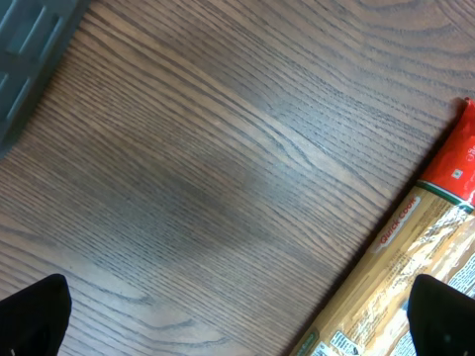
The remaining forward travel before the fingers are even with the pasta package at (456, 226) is 11.2 cm.
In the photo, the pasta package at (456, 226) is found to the right of the gripper.
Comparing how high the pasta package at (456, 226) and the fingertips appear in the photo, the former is higher.
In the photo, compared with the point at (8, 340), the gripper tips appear higher.
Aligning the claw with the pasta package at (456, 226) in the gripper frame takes 15.3 cm to the right and 5.4 cm down.
